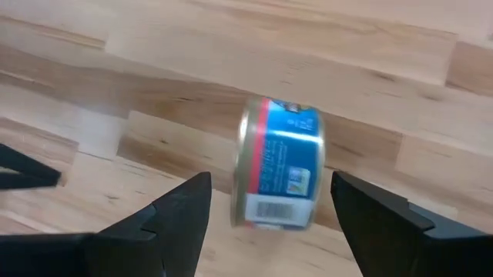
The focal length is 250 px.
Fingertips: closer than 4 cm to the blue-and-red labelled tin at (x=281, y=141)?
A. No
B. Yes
B
